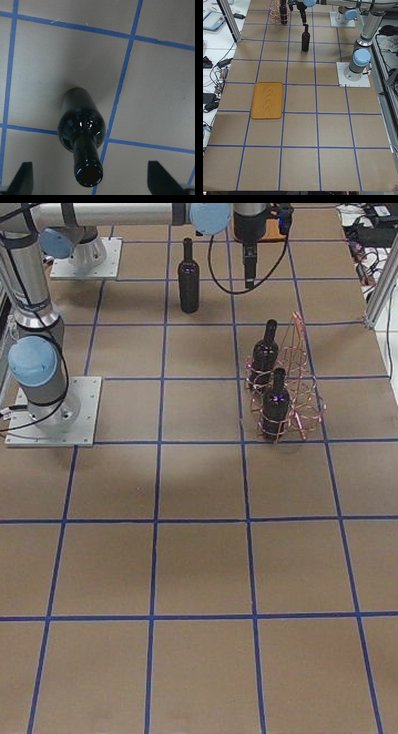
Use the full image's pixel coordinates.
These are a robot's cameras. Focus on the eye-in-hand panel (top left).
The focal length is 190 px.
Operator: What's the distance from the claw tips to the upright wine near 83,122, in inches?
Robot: 3.9 inches, roughly.
